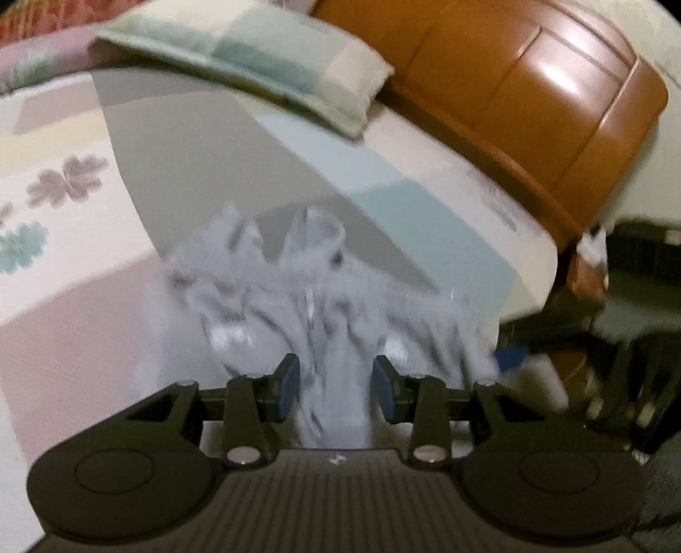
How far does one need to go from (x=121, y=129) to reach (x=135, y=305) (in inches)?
12.20

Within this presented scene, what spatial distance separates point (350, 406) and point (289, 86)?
55.9cm

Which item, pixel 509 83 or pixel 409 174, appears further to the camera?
pixel 509 83

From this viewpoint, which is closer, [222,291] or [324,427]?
[324,427]

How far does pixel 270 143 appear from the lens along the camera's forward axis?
1.395 feet

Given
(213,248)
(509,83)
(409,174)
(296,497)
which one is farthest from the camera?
(509,83)

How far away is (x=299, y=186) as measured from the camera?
375mm

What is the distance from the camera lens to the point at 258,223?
30.8 cm

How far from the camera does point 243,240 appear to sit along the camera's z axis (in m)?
0.235

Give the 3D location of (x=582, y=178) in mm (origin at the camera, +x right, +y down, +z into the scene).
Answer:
(573, -258, 549)

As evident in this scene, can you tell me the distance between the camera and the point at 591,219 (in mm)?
577

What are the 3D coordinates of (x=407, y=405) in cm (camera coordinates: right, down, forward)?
(2.2, 3.8, 9.6)

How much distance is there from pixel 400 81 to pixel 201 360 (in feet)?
2.996

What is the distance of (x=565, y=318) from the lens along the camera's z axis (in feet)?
0.593

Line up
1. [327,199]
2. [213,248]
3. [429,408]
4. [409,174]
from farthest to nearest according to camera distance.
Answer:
[409,174], [327,199], [213,248], [429,408]

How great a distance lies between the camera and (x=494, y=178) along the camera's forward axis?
0.693 metres

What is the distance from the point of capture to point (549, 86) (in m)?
0.524

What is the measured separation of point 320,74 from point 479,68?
45.5 cm

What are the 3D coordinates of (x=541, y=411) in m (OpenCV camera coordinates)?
(0.057, 0.034, 0.070)

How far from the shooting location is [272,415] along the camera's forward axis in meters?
0.091

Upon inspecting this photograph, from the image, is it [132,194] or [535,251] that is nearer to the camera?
[132,194]

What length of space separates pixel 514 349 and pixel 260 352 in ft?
0.549

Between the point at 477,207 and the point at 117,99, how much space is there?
69.1 cm
